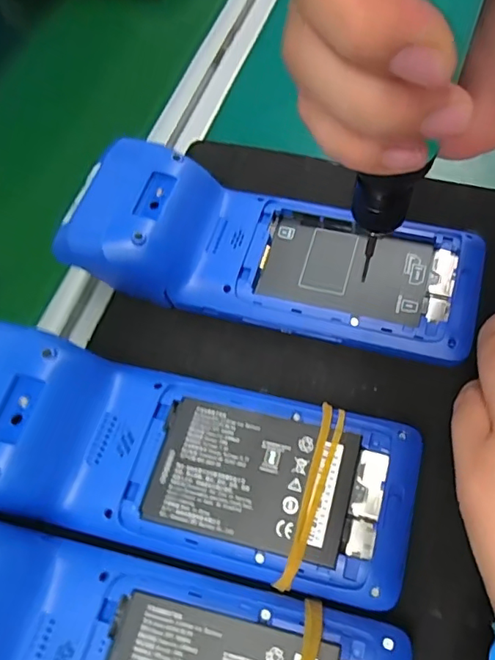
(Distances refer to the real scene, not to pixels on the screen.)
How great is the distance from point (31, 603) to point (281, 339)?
0.162m

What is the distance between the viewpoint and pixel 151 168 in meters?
0.292

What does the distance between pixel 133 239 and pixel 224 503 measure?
135 millimetres

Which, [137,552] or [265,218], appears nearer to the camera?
[137,552]

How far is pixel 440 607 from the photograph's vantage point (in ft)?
0.722

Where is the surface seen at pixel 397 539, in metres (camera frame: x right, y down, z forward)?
(0.065, 0.090, 0.221)

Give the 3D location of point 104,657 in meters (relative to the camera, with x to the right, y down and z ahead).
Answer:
(-0.056, 0.131, 0.220)

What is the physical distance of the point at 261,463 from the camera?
0.242 meters

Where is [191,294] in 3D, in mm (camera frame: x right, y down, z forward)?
(-29, -19, 292)

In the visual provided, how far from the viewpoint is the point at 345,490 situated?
0.231 metres

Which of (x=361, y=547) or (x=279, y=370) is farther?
(x=279, y=370)

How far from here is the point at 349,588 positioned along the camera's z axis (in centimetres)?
21.6

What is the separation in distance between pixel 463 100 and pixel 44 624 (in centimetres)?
24.5

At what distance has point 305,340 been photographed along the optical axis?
0.939 feet

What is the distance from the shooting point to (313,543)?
222 mm

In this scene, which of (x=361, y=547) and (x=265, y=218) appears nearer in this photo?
(x=361, y=547)

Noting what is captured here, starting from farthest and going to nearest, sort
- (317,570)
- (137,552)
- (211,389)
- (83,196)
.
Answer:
(83,196) → (211,389) → (137,552) → (317,570)

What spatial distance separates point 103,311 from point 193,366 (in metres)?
0.069

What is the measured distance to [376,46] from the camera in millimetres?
117

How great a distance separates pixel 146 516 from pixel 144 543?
0.012 metres

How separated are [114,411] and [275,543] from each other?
9.8cm

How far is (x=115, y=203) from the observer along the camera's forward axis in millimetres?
285

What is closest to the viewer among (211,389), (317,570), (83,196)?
(317,570)
